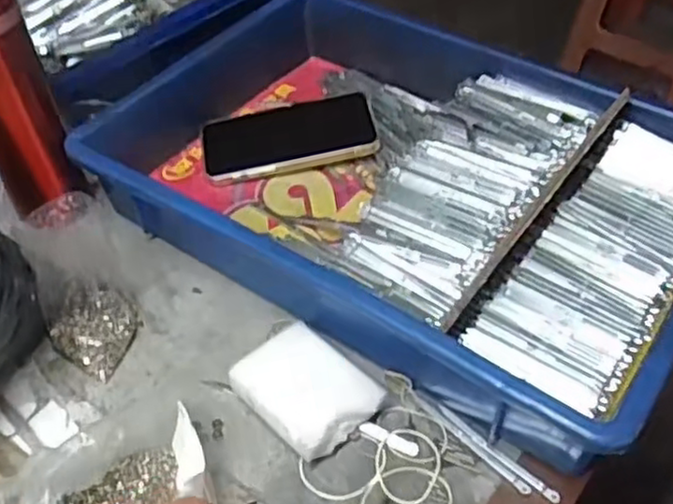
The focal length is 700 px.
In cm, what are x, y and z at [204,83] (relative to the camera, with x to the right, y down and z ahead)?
(-11.0, -14.1, 59.6)

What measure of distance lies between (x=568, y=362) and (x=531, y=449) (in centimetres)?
5.7

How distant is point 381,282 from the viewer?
477 mm

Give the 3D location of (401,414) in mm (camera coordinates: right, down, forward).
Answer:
(41, 102, 436)

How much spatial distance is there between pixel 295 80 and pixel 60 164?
0.234 metres

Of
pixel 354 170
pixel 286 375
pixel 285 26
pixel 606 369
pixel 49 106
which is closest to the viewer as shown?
pixel 606 369

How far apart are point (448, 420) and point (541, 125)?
238 mm

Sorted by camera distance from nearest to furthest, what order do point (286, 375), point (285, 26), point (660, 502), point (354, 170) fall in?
point (286, 375), point (354, 170), point (285, 26), point (660, 502)

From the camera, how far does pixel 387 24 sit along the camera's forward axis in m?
0.634

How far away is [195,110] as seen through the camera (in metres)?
0.597

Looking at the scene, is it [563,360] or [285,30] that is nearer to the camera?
[563,360]

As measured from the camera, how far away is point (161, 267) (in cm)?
53.0

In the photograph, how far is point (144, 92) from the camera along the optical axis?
551 millimetres

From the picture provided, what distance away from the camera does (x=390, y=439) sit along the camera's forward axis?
1.381 feet

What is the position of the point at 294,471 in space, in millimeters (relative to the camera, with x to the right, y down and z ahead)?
(-25, 131, 416)

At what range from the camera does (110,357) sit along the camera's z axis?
46.5 centimetres

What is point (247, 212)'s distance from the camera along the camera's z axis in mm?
555

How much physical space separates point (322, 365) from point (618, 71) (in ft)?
4.293

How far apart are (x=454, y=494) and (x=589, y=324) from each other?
5.03 inches

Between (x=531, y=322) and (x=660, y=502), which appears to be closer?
(x=531, y=322)

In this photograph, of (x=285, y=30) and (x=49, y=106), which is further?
(x=285, y=30)

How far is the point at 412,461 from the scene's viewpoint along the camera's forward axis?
412 mm

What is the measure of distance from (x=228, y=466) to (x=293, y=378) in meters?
0.065
